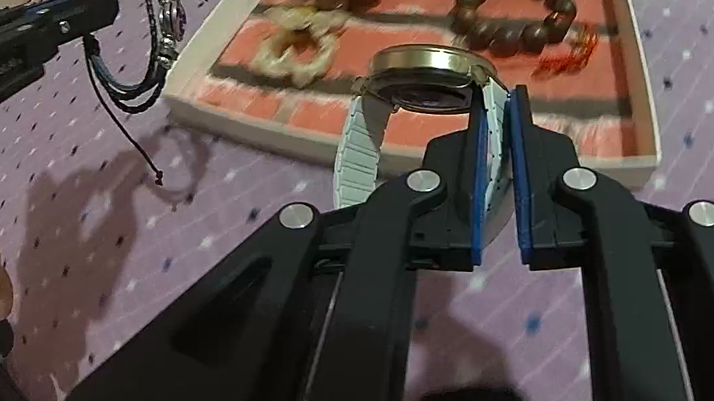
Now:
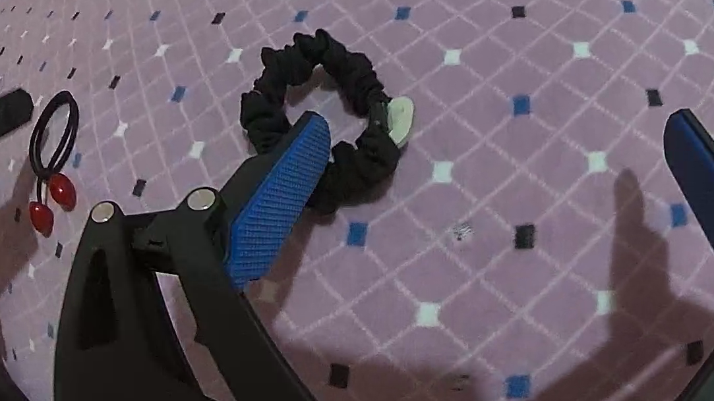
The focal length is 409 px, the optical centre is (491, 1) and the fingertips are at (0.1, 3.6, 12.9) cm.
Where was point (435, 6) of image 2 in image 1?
[562, 315]
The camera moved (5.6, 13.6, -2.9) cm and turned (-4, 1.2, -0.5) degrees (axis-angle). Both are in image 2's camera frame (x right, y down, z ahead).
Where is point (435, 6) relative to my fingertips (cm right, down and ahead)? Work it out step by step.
Match in image 1: (562, 315)
Lens distortion: too large to triangulate
Estimated depth ≈ 19.2 cm
Right of the camera = (x - centre x) · depth / focal length = (435 - 491) · 19.2 / 409 = -2.6 cm
Down from the camera = (y - centre y) · depth / focal length = (6 - 1) · 19.2 / 409 = 0.2 cm
Offset = (right, down, depth) - fingertips = (-2.6, 0.2, 19.2) - (0.1, 3.6, 12.9) = (-2.7, -3.4, 6.3) cm
Would closing now pinch that exact spot? no
